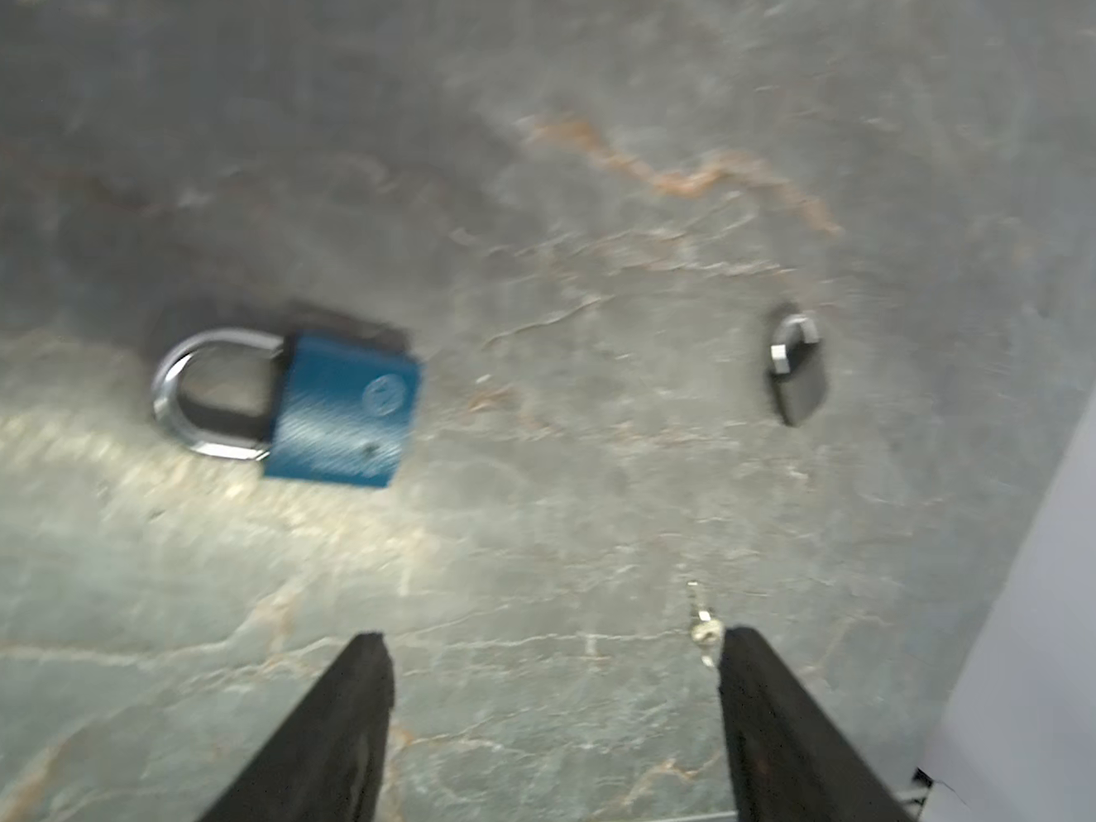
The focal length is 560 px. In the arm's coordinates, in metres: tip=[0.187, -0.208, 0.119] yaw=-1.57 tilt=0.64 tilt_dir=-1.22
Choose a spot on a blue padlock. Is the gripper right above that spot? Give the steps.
Blue padlock: at (342, 410)
Spot straight below the gripper: (373, 474)
Error right in the picture ≈ -0.007 m
Error up in the picture ≈ 0.020 m
Picture right, in the arm's axes = (cos(yaw), sin(yaw)) = (cos(-1.57), sin(-1.57)) = (0.001, -1.000)
Picture up, in the arm's axes = (-sin(yaw), cos(yaw)) = (1.000, 0.001)
Move = error right × picture right + error up × picture up = -0.007 × (0.001, -1.000) + 0.020 × (1.000, 0.001) = (0.020, 0.007) m
New position = tip + move = (0.187, -0.208) + (0.020, 0.007) = (0.207, -0.201) m
Length of the move = √(0.020² + 0.007²) = 0.021 m
Lined up (within 0.02 m)? 0.021 ≥ 0.02, so no
